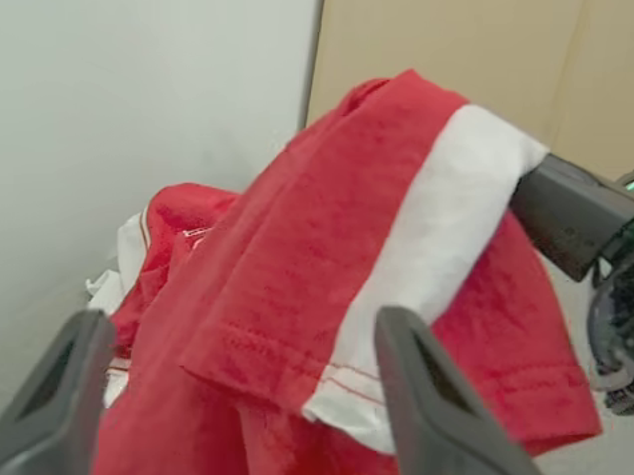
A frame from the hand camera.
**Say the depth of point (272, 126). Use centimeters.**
around 150.3 cm

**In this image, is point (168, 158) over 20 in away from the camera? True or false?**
true

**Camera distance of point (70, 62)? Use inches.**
around 32.3 in

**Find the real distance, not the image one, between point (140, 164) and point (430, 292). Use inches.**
around 36.3 in

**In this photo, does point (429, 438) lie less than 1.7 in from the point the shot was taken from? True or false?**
false

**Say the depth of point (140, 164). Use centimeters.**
around 103.5 cm

